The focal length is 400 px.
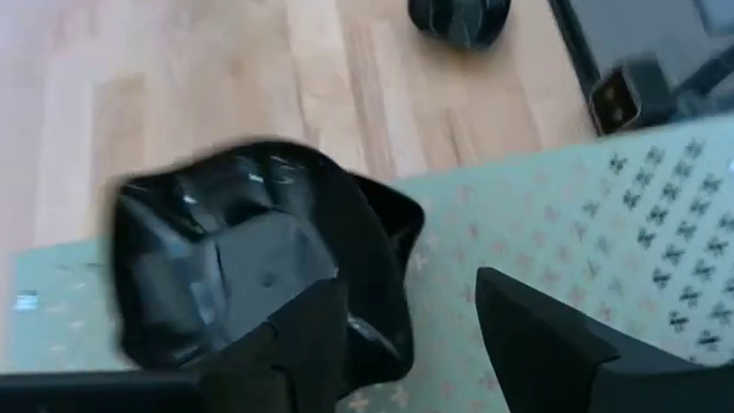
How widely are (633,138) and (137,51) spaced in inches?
16.18

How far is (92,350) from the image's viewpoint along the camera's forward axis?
0.519 ft

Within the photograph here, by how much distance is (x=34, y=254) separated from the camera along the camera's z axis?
17.4 centimetres

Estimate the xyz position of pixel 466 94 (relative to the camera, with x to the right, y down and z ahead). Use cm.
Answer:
(8.3, -9.4, 33.2)

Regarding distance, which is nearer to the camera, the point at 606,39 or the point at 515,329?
the point at 515,329

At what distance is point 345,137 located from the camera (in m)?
0.330

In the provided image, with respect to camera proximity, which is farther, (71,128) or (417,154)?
(71,128)

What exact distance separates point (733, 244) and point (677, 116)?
148mm

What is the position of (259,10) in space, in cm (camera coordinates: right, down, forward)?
(-10.3, -18.7, 37.9)

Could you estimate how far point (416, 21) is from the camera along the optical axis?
1.110ft

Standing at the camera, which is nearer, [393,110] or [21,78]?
[393,110]

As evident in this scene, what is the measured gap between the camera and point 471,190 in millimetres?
165

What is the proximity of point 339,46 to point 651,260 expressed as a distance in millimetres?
298

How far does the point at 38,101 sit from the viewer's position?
36.9cm

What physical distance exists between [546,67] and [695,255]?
231mm

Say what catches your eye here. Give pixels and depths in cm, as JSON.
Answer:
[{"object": "mat", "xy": [612, 222], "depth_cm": 15.5}]

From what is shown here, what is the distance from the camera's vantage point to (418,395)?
0.143 m

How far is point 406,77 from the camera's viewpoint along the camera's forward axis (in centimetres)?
34.2
